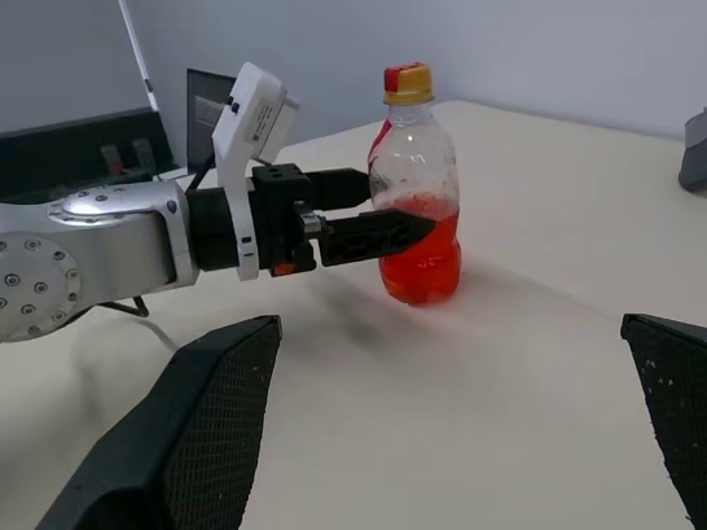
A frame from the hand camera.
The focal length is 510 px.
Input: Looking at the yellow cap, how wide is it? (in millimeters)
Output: 27 mm
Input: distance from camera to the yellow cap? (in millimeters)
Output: 292 mm
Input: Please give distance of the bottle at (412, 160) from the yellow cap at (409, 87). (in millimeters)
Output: 42 mm
